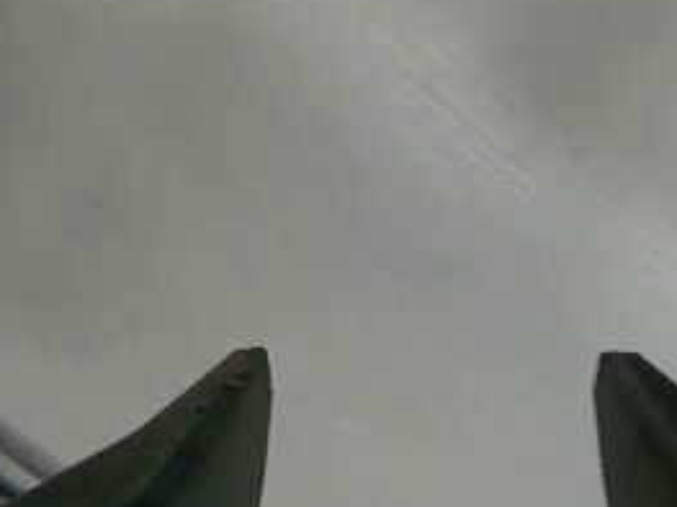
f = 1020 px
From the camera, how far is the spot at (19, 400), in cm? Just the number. 33
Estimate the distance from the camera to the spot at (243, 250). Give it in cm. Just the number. 28
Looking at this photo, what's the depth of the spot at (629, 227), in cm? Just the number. 25
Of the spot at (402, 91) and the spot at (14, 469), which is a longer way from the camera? spot at (14, 469)
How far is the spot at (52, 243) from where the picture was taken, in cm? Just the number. 30
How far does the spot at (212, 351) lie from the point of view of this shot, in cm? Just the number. 30
